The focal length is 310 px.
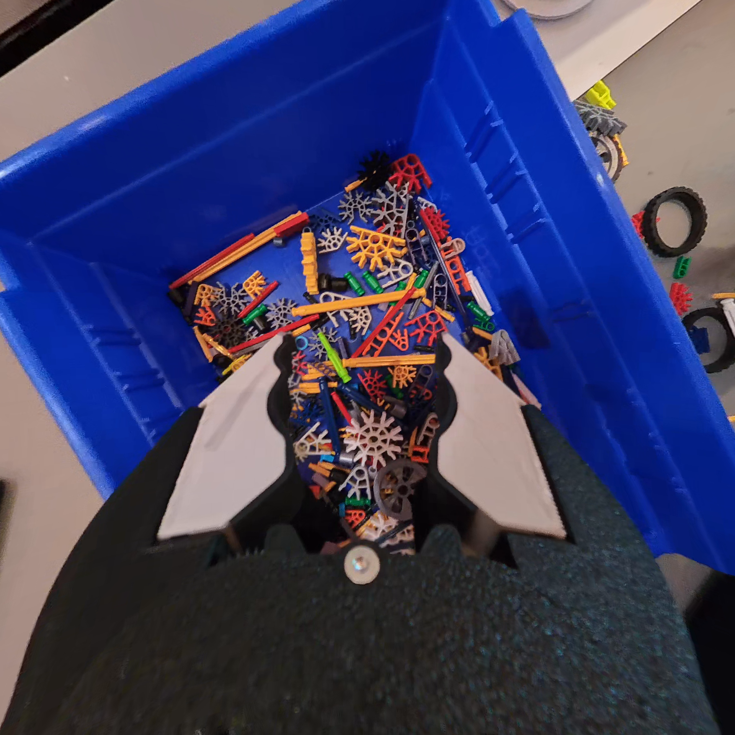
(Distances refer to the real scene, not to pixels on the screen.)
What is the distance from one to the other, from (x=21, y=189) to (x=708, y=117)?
15.23 inches

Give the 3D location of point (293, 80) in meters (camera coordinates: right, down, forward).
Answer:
(-0.030, -0.115, 0.123)

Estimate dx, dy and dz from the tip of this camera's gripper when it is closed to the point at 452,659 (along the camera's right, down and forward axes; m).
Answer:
(0.011, 0.055, -0.110)

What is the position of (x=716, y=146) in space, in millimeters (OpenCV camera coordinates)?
(241, -153, 213)

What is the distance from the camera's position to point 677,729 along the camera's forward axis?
0.04 m

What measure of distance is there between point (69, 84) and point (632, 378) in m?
0.37

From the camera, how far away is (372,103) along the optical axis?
15.2 centimetres

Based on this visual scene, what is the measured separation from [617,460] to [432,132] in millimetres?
211

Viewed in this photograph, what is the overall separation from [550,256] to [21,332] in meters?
0.21

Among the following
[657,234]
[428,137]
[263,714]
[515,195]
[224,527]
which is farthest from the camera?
[657,234]

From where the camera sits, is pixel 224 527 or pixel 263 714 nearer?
pixel 263 714

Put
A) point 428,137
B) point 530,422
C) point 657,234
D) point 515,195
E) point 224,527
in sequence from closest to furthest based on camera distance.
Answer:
point 224,527, point 530,422, point 515,195, point 428,137, point 657,234

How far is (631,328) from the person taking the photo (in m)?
0.13

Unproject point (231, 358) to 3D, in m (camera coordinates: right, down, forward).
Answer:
(-0.089, -0.006, 0.202)

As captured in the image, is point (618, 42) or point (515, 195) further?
point (618, 42)

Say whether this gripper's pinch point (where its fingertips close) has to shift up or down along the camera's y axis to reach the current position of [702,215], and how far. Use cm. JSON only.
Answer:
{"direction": "up", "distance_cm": 8.7}

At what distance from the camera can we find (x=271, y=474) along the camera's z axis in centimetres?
7.1

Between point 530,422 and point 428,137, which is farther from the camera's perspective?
point 428,137

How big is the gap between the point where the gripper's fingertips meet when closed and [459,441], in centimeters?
8.4

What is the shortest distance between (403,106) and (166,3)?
179 mm

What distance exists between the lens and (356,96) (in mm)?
144

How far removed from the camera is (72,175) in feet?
0.37

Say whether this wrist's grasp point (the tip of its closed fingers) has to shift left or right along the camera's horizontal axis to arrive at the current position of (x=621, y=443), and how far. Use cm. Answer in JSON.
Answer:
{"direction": "right", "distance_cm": 13.4}

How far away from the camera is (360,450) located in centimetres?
20.3

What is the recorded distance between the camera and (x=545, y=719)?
0.04 m

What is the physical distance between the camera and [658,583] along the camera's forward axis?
0.05 meters

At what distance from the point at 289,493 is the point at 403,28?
0.587 ft
